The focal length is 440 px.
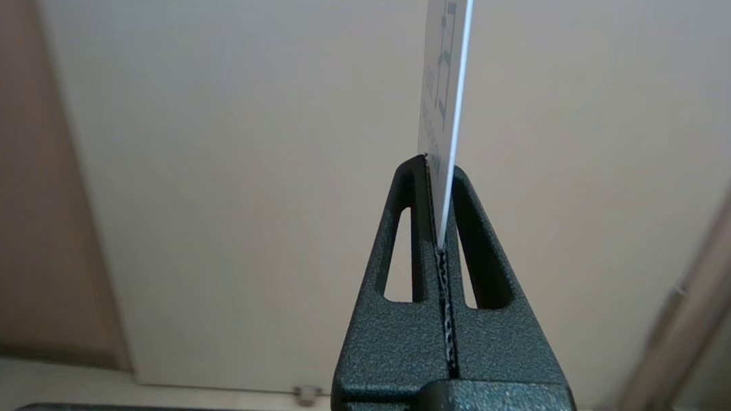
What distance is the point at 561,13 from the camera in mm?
506

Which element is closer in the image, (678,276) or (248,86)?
(248,86)

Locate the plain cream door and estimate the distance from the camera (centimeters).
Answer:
(256, 153), 61.5 centimeters

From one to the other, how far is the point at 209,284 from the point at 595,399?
77.2 centimetres

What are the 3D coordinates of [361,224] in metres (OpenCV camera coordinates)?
(-0.006, 0.029, 0.666)

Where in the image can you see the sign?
(444, 64)

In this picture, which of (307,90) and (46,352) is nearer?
(307,90)

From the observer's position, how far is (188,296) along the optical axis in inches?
29.52

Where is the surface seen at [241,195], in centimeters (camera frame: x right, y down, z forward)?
(-17.9, -1.5, 64.9)

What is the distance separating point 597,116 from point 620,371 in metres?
0.53

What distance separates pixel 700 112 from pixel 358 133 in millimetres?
457

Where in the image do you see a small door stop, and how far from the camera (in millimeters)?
(307,393), 838 millimeters

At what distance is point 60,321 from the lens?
84.1 cm

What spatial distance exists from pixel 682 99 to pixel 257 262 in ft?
2.13

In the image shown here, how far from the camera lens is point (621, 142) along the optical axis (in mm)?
583

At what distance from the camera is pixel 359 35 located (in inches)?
20.89

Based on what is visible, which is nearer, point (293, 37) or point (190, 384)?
point (293, 37)

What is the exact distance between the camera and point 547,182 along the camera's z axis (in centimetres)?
61.8

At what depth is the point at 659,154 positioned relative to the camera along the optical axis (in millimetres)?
590

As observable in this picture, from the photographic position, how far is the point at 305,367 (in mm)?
827
